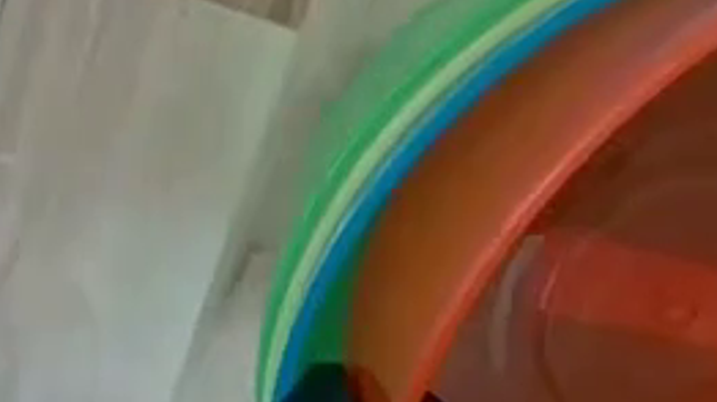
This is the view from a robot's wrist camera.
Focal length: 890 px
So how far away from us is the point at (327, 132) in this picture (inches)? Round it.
Roughly 6 inches from the viewpoint.

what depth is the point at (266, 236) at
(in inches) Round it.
Close to 6 inches.

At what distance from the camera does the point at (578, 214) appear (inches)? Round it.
Depth: 5 inches.

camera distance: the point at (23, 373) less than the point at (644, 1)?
No

